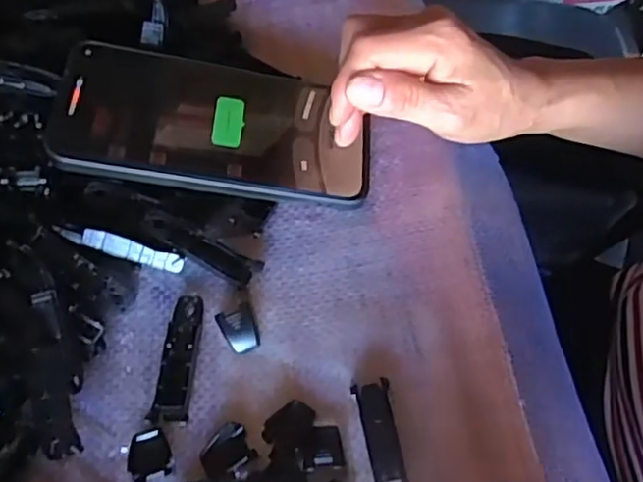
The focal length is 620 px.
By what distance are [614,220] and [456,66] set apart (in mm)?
381

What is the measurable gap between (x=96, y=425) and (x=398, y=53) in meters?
0.229

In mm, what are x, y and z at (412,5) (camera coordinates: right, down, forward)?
(63, -161, 425)

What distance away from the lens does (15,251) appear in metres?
0.316

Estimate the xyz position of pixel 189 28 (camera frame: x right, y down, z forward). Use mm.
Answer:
(-80, -131, 393)

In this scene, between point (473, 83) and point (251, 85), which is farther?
point (251, 85)

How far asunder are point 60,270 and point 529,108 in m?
0.256

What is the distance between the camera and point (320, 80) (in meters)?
0.374

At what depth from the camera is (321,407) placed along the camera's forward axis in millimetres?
296

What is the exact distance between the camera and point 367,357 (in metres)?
0.305

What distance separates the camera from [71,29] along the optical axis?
0.366m

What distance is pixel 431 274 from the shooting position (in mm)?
323

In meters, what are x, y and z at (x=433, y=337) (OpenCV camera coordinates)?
(0.056, 0.048, 0.306)

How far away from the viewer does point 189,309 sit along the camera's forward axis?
1.062 ft

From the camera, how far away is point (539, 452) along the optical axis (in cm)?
27.7

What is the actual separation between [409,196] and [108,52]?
0.593 feet

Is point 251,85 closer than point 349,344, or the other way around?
point 349,344

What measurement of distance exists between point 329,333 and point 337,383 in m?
0.026

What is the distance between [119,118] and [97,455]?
0.547 feet

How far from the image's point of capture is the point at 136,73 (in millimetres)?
345

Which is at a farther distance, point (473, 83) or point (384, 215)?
point (384, 215)
